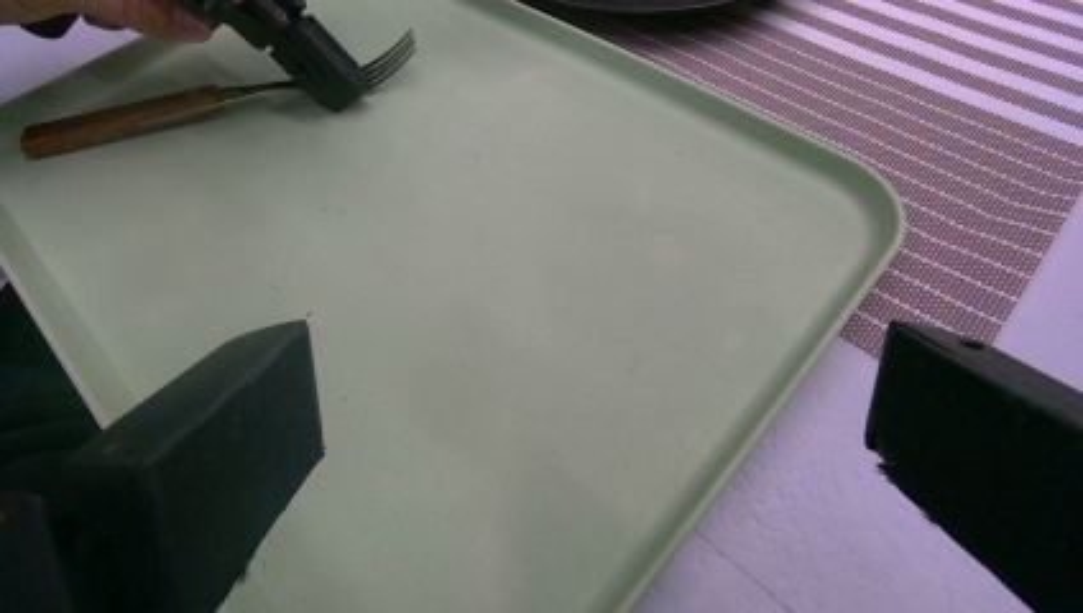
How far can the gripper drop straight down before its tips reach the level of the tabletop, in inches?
The drop is 3.1 inches.
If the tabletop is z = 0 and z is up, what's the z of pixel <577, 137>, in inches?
It's 0.0 inches up.
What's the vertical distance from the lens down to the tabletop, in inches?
The camera is at 7.0 inches.
